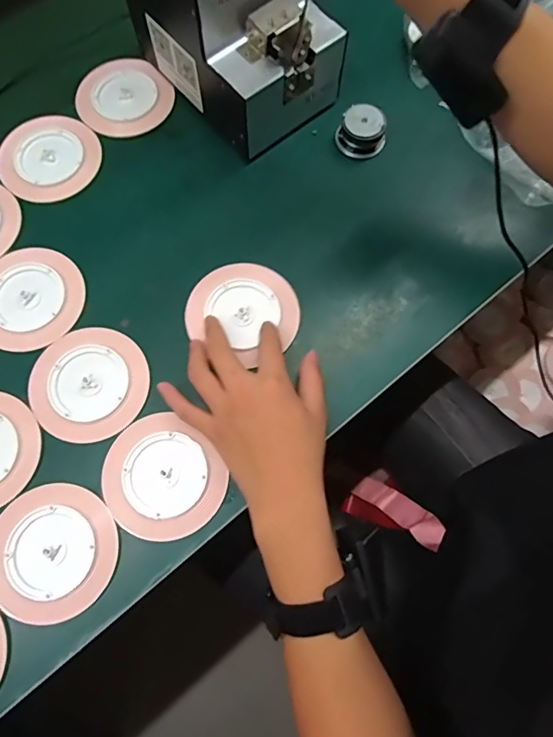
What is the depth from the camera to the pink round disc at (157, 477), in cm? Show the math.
Edge pixels: (164, 412), (164, 542)
True size across the line of sight: about 10.7 cm
Apparent size = 542 - 412 = 130 px
Focal length: about 480 px
Depth = focal length * true size / apparent size = 480 * 10.7 / 130 = 39.5 cm
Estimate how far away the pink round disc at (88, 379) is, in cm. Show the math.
Edge pixels: (28, 385), (150, 385)
True size across the line of sight: about 10.6 cm
Apparent size = 150 - 28 = 122 px
Depth = focal length * true size / apparent size = 480 * 10.6 / 122 = 41.7 cm
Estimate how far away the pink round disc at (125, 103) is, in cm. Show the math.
Edge pixels: (74, 100), (175, 100)
True size across the line of sight: about 10.6 cm
Apparent size = 175 - 74 = 101 px
Depth = focal length * true size / apparent size = 480 * 10.6 / 101 = 50.4 cm
